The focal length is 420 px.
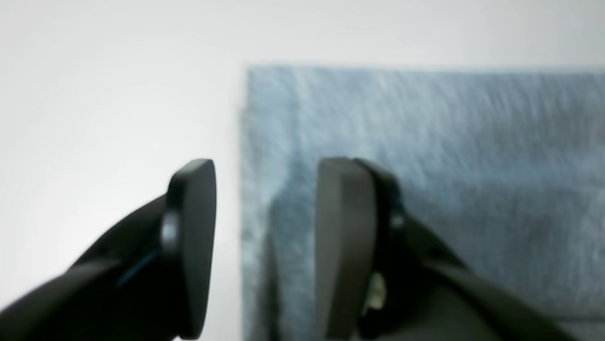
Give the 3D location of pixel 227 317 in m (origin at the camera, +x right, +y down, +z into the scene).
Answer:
(-0.035, 0.068, 0.187)

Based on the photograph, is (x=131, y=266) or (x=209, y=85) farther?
(x=209, y=85)

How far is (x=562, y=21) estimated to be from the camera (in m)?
0.22

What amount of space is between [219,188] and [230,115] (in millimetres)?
35

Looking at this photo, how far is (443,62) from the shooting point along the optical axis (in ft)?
0.69

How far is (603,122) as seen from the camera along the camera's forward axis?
0.662 ft

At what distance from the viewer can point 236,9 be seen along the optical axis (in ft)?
0.67

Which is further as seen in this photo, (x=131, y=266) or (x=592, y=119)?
(x=592, y=119)

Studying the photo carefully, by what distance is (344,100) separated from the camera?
198mm

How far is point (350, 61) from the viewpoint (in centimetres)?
20.5

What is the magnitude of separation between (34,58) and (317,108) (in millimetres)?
133

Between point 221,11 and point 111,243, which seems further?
point 221,11

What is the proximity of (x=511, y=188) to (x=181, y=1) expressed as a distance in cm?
17.4

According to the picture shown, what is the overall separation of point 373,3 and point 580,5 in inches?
4.05

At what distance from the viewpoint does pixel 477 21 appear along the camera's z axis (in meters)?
0.21

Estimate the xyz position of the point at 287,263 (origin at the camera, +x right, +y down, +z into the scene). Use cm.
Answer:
(-0.7, 4.2, 18.5)

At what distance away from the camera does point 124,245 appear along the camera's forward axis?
85mm

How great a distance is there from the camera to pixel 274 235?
0.19m

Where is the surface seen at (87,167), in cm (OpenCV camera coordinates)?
(-10.0, -0.1, 19.0)

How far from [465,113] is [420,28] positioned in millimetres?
47

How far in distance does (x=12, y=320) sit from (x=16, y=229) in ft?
0.50
